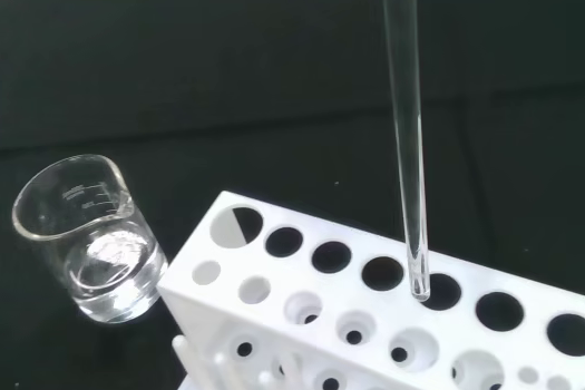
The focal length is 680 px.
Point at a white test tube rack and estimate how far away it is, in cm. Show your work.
Pixel: (294, 303)
Edges: (161, 293), (574, 293)
Span in the image = 574 - 161 = 413 px
Actual span ≈ 20.6 cm
Depth = focal length · actual span / span in the image = 680 · 20.6 / 413 = 33.9 cm
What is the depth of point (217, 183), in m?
0.536
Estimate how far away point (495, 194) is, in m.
0.474
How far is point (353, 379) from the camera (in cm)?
39.3
